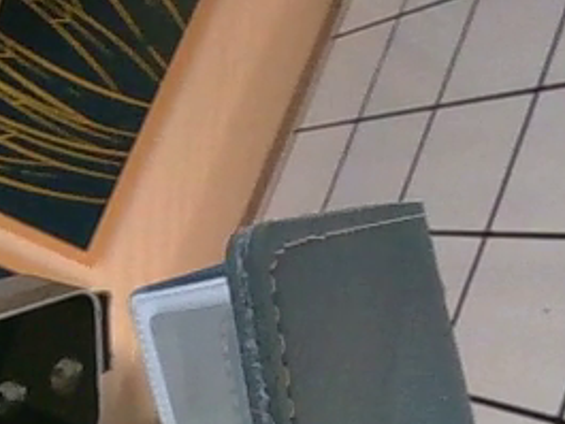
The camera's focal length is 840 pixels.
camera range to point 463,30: 63.9 centimetres
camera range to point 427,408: 11.3 centimetres
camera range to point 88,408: 21.4 centimetres
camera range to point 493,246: 50.7 centimetres
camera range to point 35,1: 77.8 centimetres
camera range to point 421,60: 67.2 centimetres
